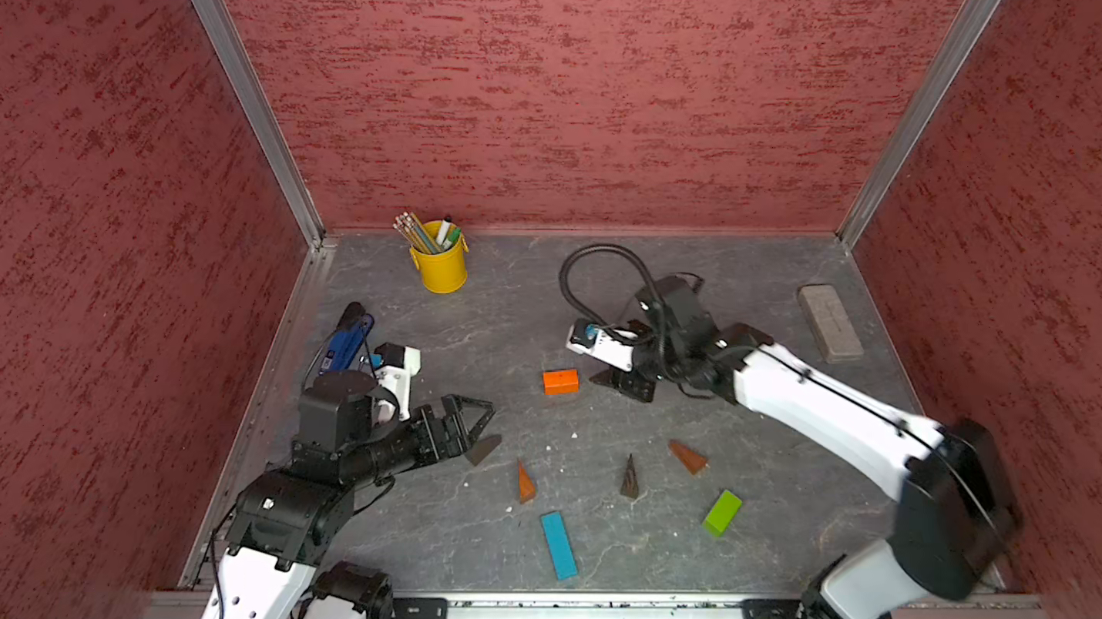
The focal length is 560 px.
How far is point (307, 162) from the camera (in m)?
1.123
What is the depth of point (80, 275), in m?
0.655
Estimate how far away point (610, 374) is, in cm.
75.4
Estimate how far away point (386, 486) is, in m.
0.612
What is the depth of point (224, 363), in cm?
94.1
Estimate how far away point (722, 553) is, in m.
0.826
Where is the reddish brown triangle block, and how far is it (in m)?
(693, 463), 0.892 m
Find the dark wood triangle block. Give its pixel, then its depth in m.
(630, 488), 0.856 m
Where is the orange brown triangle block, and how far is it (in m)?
(527, 489), 0.854 m
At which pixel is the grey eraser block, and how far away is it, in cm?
(837, 338), 103.0 cm
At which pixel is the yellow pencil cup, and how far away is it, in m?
(444, 271), 1.094 m
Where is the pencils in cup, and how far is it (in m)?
(406, 223), 1.004 m
